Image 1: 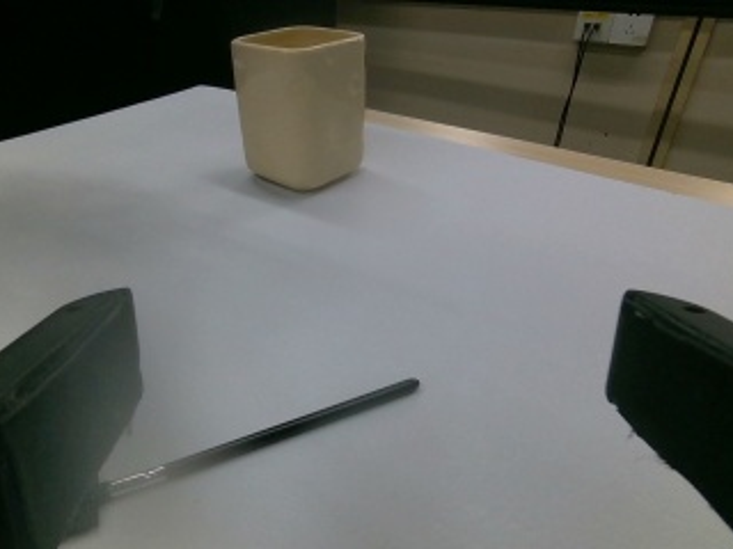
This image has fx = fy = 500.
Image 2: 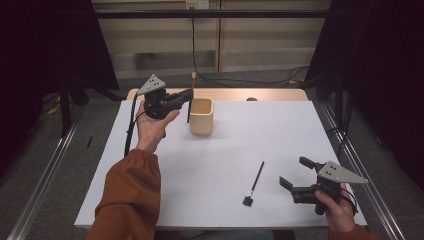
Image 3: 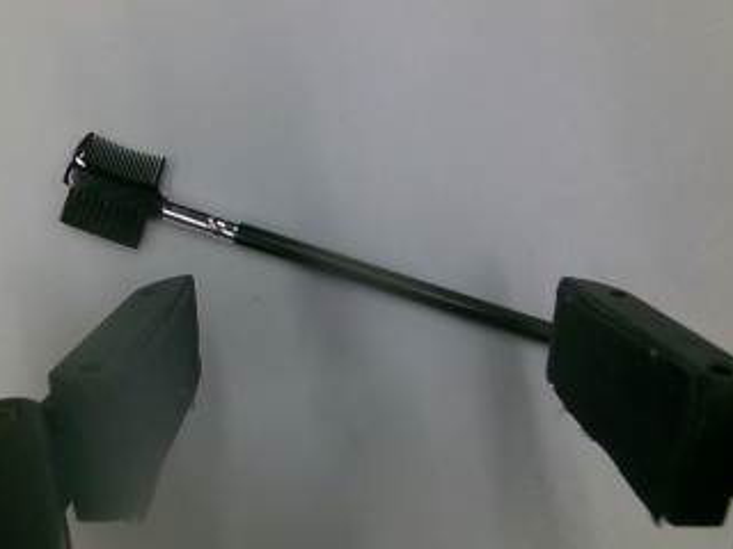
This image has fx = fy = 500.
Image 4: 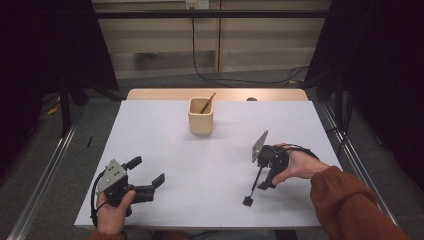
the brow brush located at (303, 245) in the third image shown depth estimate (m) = 0.128
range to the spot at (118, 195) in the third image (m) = 0.127
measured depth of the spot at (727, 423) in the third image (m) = 0.067
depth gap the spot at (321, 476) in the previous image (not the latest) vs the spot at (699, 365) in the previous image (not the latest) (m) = 0.066
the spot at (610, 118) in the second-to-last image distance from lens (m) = 0.128
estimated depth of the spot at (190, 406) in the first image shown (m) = 0.219
